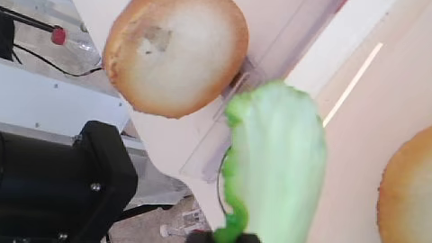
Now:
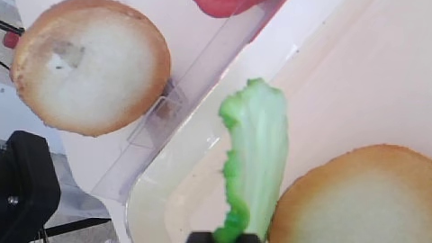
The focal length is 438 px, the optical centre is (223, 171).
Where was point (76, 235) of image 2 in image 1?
[127, 223]
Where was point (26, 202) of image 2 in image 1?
[108, 189]
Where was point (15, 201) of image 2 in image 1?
[97, 187]
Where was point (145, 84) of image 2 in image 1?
[225, 63]
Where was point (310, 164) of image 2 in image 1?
[411, 128]
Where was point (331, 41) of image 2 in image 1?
[425, 1]
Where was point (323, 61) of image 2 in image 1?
[417, 22]
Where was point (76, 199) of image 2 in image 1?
hidden
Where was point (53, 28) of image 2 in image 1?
[143, 13]
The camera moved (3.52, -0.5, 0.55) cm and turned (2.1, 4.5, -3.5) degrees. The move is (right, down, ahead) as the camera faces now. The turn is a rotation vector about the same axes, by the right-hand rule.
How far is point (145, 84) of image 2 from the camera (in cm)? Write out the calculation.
Same point in image 1: (225, 63)
Lens distortion: small
Corrected for the turn = (225, 63) rotated by (-2.1, -4.5, 3.5) degrees = (197, 79)
Parallax in x = 197 − 145 = 52 px
Pixels from centre = 197 − 223 = -26 px
Depth = (focal length × move right − pixels from centre × move ahead) ÷ parallax = (438 × 3.52 − (-26) × 0.55) ÷ 52 = (1541.76 − (-14.3)) ÷ 52 = 1556.06 ÷ 52 = 29.9 cm
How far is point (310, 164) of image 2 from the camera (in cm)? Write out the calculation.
Same point in image 1: (411, 128)
Lens distortion: small
Corrected for the turn = (411, 128) rotated by (-2.1, -4.5, 3.5) degrees = (373, 155)
Parallax in x = 373 − 310 = 63 px
Pixels from centre = 373 − 223 = 150 px
Depth = (focal length × move right − pixels from centre × move ahead) ÷ parallax = (438 × 3.52 − 150 × 0.55) ÷ 63 = (1541.76 − 82.5) ÷ 63 = 1459.26 ÷ 63 = 23.2 cm
